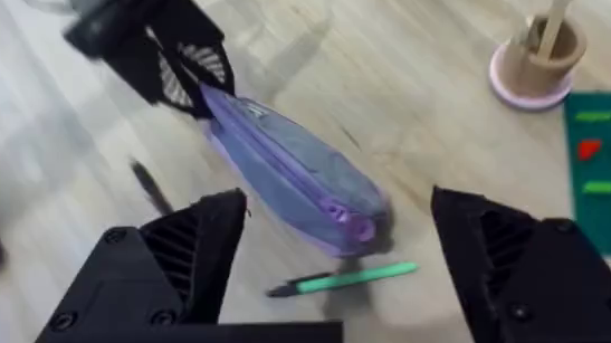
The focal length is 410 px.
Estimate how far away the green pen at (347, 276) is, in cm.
39.1
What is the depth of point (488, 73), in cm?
41.4
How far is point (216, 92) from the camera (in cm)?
36.0
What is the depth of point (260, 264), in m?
0.410
